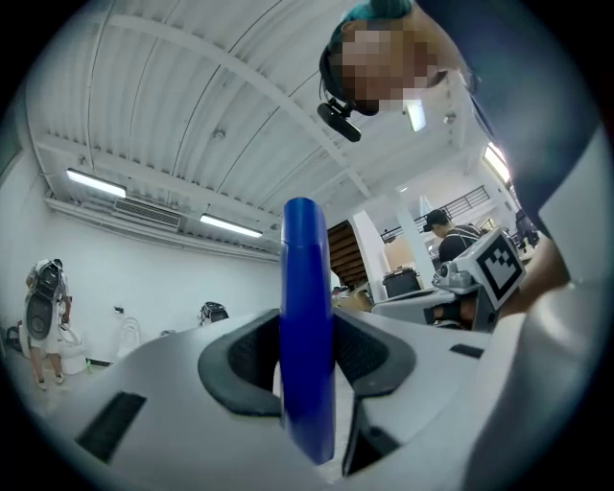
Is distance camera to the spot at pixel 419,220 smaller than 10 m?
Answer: yes
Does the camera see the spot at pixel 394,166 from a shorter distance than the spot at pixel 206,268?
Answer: yes
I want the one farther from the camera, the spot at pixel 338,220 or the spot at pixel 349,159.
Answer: the spot at pixel 338,220
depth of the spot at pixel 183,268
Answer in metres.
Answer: 2.4 m
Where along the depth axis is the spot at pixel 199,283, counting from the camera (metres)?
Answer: 2.6 m
